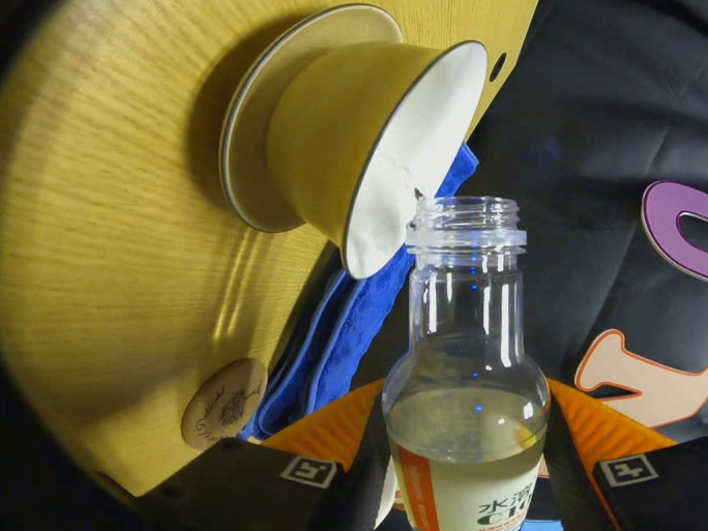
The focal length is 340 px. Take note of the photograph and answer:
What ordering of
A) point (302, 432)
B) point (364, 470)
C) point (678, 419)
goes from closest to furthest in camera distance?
point (364, 470) → point (302, 432) → point (678, 419)

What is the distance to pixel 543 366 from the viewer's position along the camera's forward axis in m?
0.402

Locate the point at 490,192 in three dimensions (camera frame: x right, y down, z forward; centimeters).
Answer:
(21.2, -13.3, 47.4)

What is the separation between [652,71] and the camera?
0.329 meters

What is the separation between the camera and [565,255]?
1.358ft

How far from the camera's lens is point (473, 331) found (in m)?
0.091

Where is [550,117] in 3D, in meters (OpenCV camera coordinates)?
(0.331, -0.303, 0.451)

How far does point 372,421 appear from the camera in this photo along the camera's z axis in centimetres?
10.6

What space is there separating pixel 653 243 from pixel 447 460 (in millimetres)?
471

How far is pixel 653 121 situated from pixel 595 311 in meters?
0.444

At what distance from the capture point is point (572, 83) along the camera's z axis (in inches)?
16.97

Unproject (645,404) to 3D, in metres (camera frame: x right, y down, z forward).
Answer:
(0.418, 0.276, 0.321)

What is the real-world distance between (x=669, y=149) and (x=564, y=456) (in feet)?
2.154

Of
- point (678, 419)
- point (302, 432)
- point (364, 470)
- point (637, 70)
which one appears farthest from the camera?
point (637, 70)

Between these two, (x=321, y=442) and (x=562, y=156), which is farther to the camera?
(x=562, y=156)

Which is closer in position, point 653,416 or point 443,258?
point 443,258

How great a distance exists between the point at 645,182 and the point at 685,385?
1.379 feet

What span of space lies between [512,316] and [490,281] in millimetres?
16

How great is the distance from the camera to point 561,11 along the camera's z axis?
37.6 centimetres

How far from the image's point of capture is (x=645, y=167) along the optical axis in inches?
14.79

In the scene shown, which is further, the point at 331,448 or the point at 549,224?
the point at 549,224

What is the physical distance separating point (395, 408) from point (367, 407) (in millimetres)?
17

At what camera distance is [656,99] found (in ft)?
1.146
